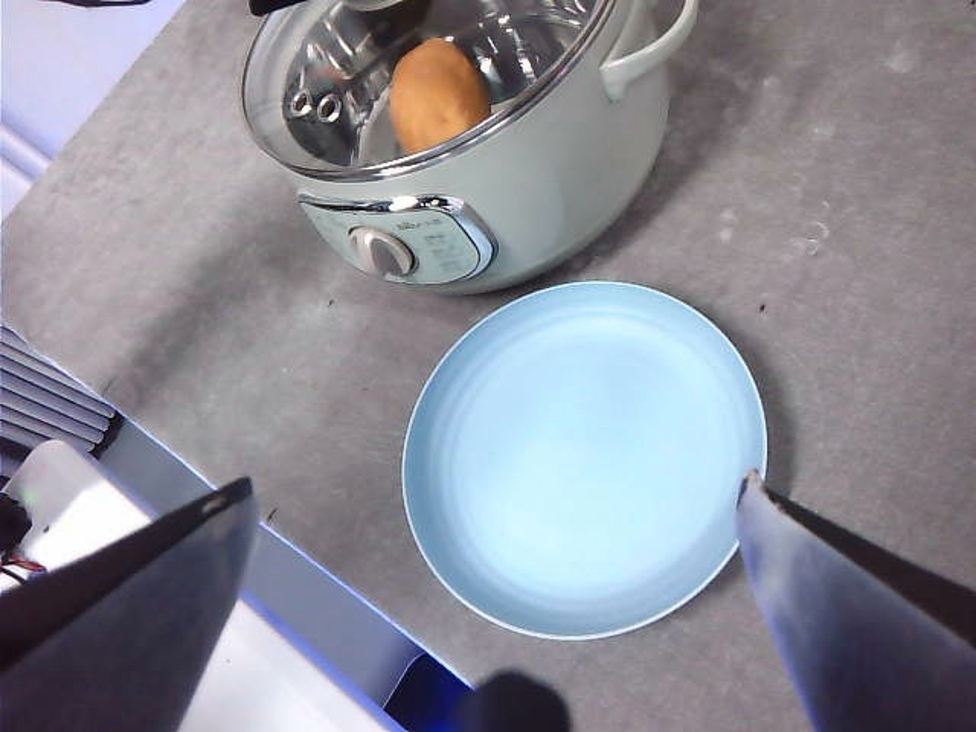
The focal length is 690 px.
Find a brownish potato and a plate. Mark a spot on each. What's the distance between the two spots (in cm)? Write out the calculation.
Brownish potato: pixel (438, 98), depth ≈ 41.3 cm
Plate: pixel (587, 427), depth ≈ 39.1 cm
Difference across the image ≈ 21.4 cm
Depth difference = 41.3 - 39.1 = 2.2 cm
Straight-line distance = sqrt(difference across the image^2 + depth difference^2) = sqrt(21.4^2 + 2.2^2) = 21.5 cm
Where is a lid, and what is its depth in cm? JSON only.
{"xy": [324, 57], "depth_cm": 46.9}
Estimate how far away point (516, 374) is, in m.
0.422
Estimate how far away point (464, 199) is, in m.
0.364
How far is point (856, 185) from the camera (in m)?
0.397
